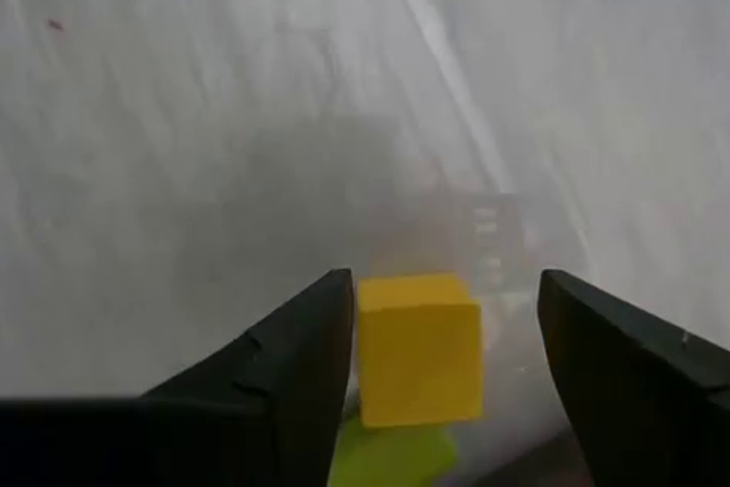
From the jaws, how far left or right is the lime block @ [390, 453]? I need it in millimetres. left: 12
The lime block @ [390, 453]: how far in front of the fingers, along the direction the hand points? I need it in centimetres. 1.3
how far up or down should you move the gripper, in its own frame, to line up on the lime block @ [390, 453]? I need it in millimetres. down: 59
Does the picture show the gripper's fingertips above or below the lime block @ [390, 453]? above
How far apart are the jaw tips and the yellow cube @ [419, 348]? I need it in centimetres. 2.2
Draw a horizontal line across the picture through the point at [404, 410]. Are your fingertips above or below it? above
